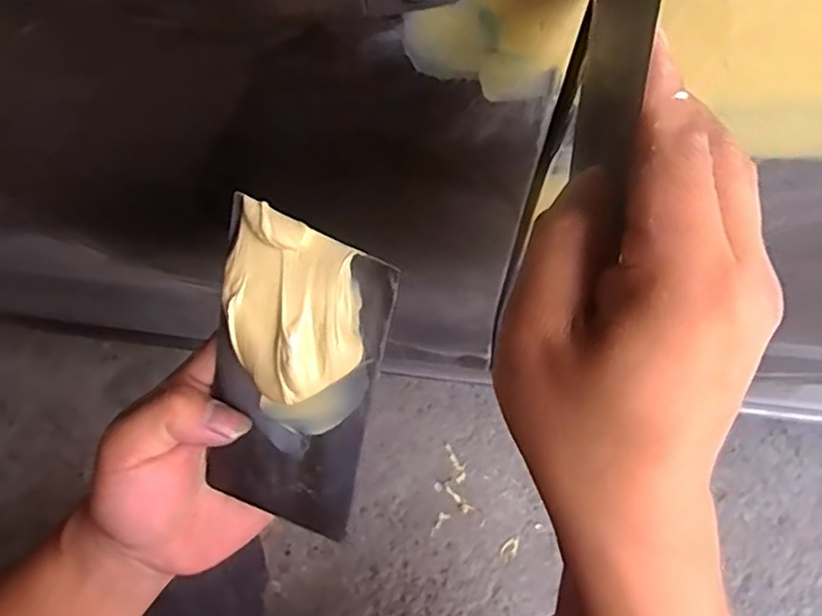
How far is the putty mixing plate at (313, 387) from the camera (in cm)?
26.5
